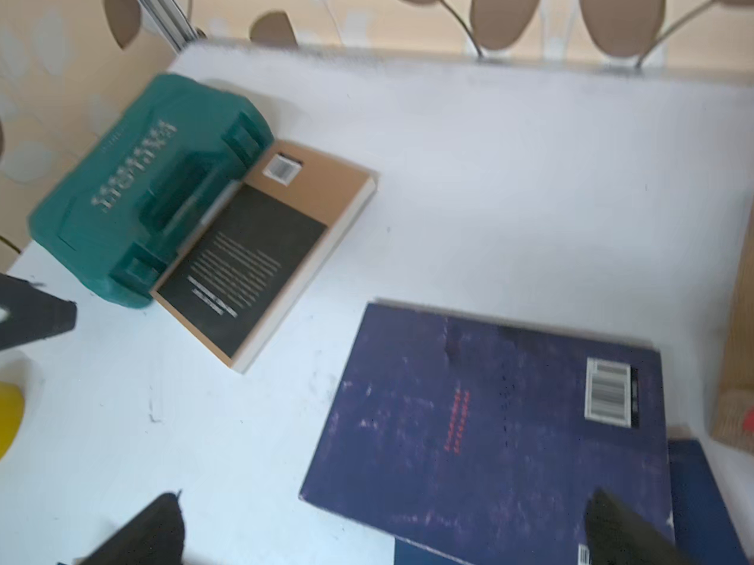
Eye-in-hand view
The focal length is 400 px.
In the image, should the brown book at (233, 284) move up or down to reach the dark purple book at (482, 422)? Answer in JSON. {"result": "down"}
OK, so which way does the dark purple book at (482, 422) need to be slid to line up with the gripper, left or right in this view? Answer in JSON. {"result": "left"}
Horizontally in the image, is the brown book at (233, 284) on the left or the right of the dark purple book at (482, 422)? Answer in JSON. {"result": "left"}
